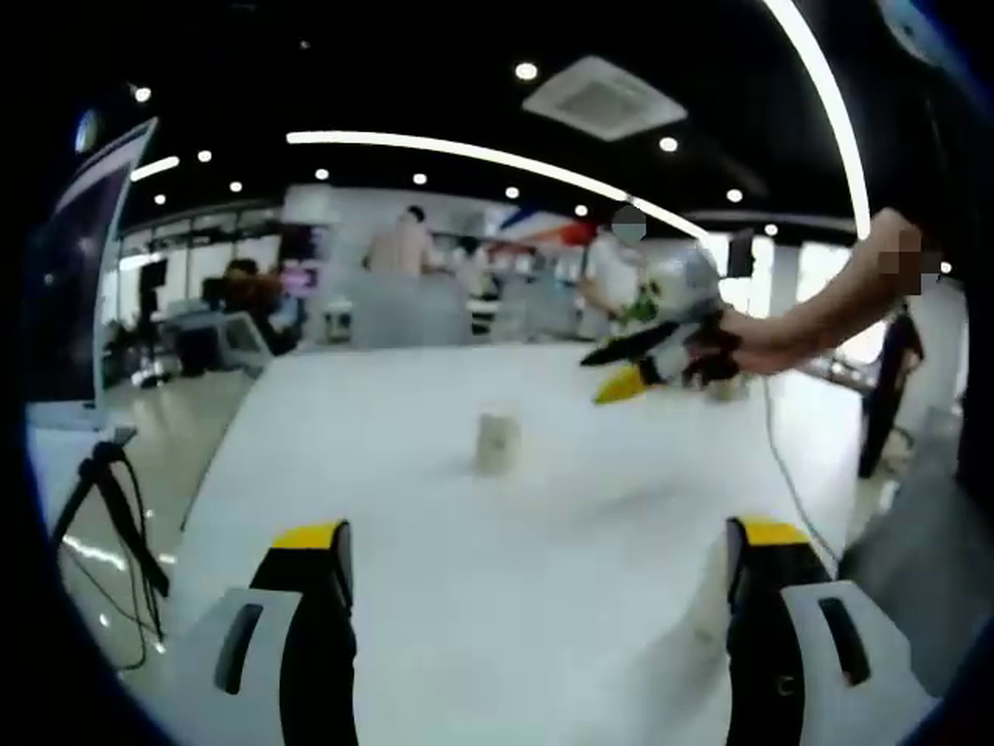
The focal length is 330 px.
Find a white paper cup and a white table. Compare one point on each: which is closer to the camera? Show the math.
White paper cup: pixel (497, 442), depth ≈ 39.4 cm
White table: pixel (389, 515), depth ≈ 30.2 cm
Compare the depths: 30.2 < 39.4
Closer to the camera: white table
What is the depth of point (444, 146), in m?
2.78
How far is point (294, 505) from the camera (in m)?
0.28
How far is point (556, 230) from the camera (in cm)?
549.1
